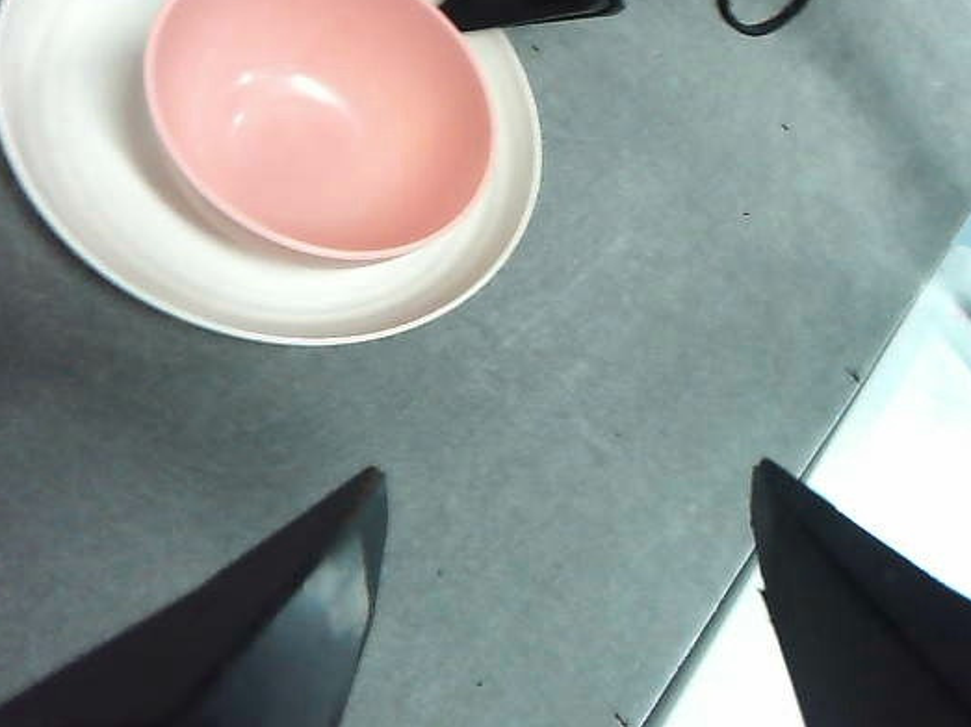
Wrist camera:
If only the left half of the picture were kept, would the part of the plate at [77, 156] be cropped out?
(1) no
(2) yes
1
Should someone behind the camera, looking the same way, grab the plate at [77, 156] with their left or right hand if they want to reach across their body?
(1) right
(2) left
1
